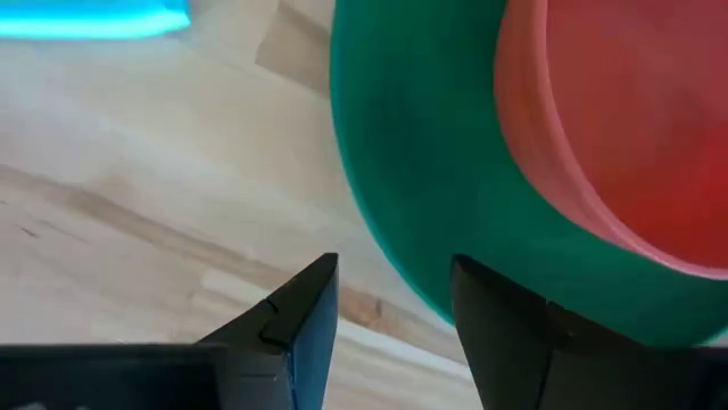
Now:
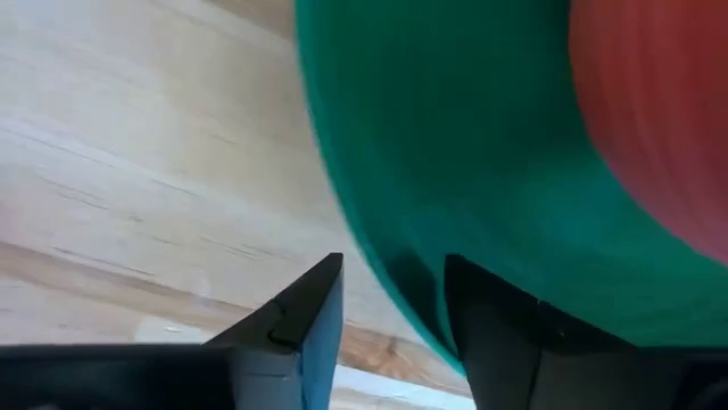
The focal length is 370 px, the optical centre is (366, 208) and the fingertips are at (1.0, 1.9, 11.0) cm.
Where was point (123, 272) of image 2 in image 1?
[197, 236]
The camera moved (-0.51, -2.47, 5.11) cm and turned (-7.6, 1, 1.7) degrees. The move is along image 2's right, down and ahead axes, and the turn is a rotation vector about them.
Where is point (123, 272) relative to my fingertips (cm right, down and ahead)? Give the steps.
In image 1: (197, 236)
Lens distortion: small
Corrected for the turn = (197, 236) rotated by (7.6, -1, -1.7) degrees = (190, 192)
Disparity in y = 192 - 272 = -80 px
Pixels from centre = 192 - 208 = -16 px
Depth = (focal length * move down - pixels from centre * move ahead) / disparity = (370 * (-2.47) - (-16) * 5.11) / (-80) = (-913.9 - (-81.76)) / (-80) = -832.14 / (-80) = 10.4 cm
Right of the camera = (x - centre x) * depth / focal length = (123 - 366) * 10.4 / 370 = -6.8 cm
Down from the camera = (y - centre y) * depth / focal length = (272 - 208) * 10.4 / 370 = 1.8 cm
From the fingertips = (right, down, depth) - fingertips = (-6.8, 1.8, 10.4) - (1.0, 1.9, 11.0) = (-7.8, -0.1, -0.6) cm
Between the fingers? no
